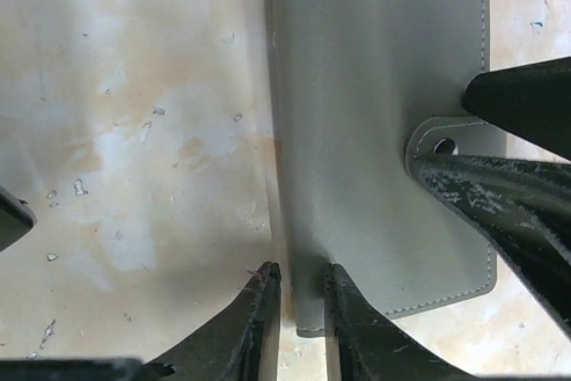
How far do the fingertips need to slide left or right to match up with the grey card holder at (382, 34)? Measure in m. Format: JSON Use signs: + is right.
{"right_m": 0.025}
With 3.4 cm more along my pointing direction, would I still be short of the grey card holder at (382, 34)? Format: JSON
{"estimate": true}
